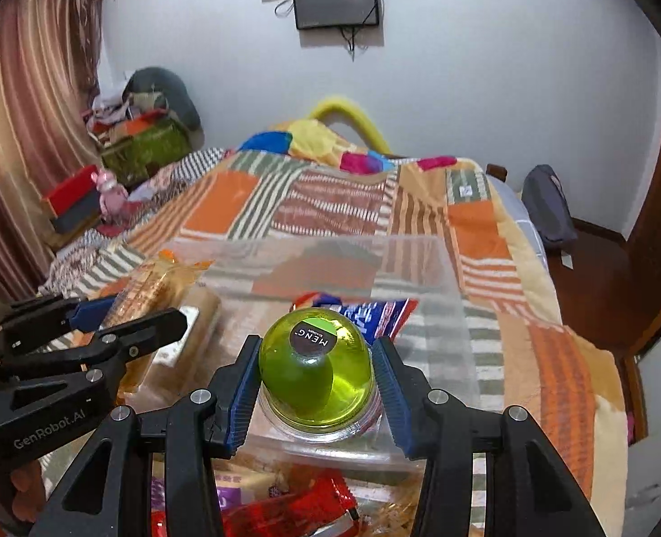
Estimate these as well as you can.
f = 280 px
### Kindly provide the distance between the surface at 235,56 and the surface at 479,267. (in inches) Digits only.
61.2

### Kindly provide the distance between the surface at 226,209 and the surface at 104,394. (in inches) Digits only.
20.6

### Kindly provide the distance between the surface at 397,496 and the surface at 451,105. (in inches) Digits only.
58.1

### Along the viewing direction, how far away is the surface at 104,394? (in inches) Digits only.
2.5

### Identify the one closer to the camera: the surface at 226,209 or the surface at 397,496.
surface at 397,496

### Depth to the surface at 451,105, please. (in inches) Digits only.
43.8

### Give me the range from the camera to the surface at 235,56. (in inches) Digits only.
44.2

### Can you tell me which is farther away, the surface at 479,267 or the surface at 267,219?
surface at 267,219

